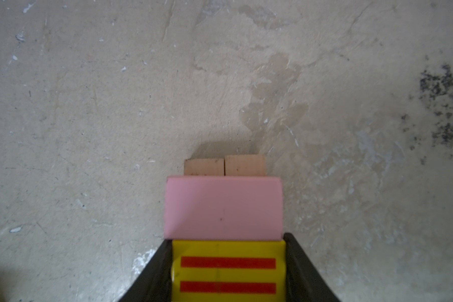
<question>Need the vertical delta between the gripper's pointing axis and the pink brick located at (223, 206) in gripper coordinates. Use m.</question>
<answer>0.026 m up</answer>
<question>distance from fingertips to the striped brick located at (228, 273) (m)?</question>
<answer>0.016 m</answer>
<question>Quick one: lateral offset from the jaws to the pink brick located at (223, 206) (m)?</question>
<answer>0.001 m to the right</answer>
